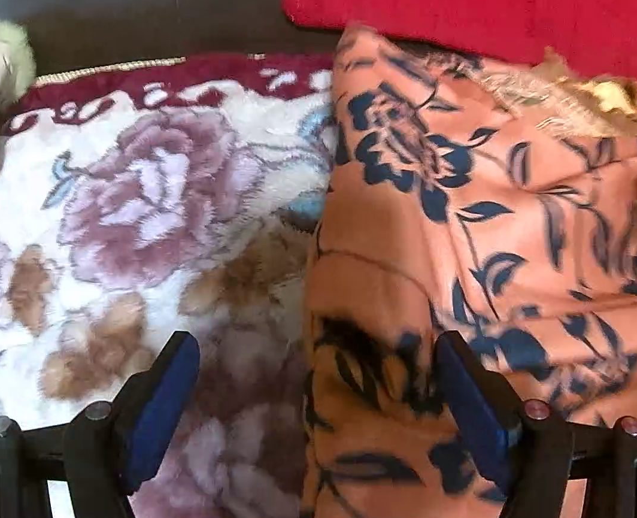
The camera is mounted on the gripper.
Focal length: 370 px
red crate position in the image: no red crate in view
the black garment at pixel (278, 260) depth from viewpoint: no black garment in this image
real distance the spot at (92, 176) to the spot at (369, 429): 8.8 inches
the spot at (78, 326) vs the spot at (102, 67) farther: the spot at (102, 67)
